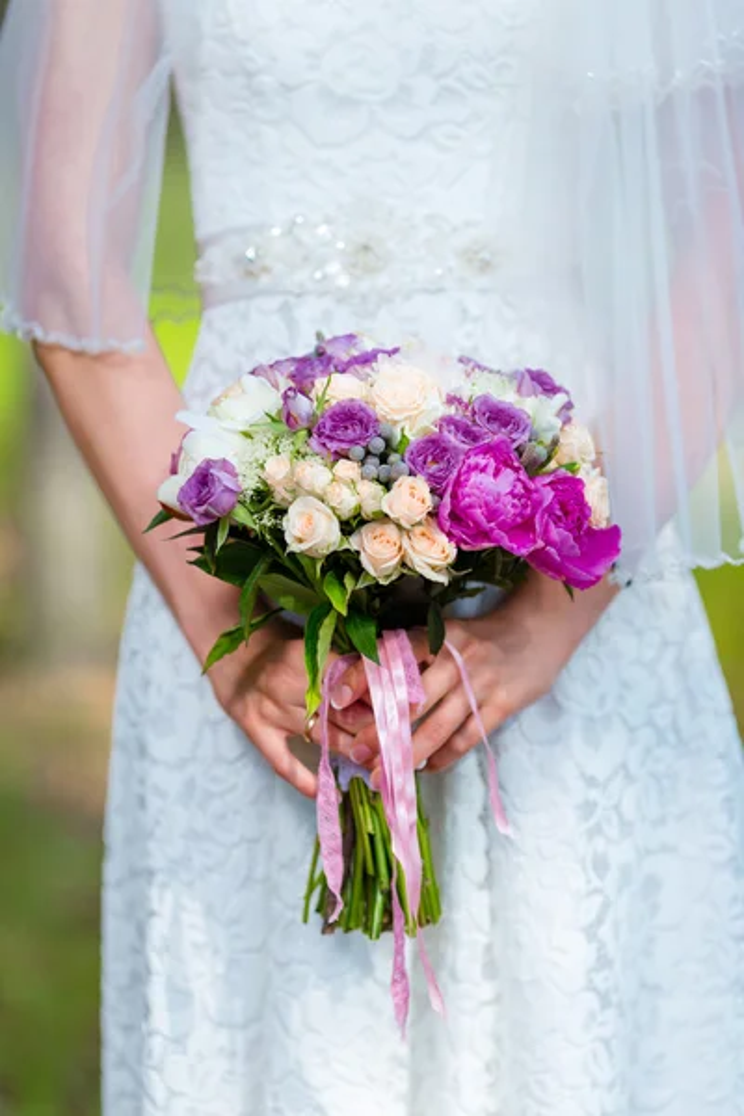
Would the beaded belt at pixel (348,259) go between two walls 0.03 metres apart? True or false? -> false
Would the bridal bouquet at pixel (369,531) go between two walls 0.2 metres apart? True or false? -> false
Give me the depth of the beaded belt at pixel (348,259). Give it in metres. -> approximately 1.43 metres
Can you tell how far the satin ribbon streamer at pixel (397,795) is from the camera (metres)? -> approximately 1.30 metres
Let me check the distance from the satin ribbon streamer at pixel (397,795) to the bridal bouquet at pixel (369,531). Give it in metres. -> approximately 0.18 metres
